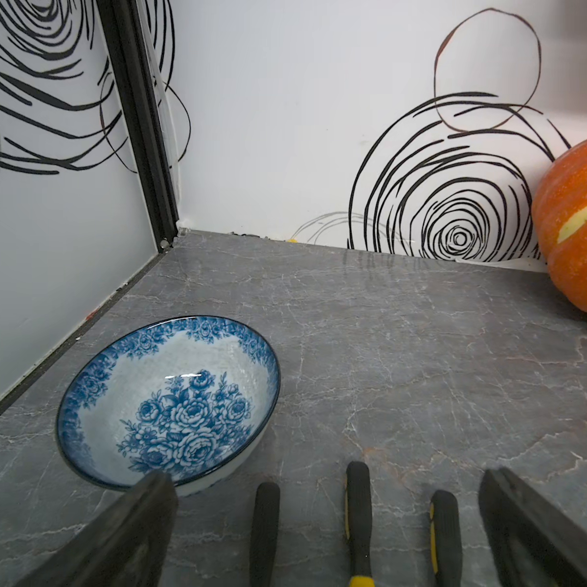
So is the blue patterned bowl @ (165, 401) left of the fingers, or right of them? Relative to the gripper, the blue patterned bowl @ (165, 401) is on the left.
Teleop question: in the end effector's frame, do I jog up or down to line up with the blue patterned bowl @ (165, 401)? For pointing at the blue patterned bowl @ (165, 401), the required vertical shift in the gripper's own frame is down.
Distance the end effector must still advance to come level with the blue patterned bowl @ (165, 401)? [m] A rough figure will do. Counting only the direction the gripper points, the blue patterned bowl @ (165, 401) is ahead of the jaw tips by 0.11 m.
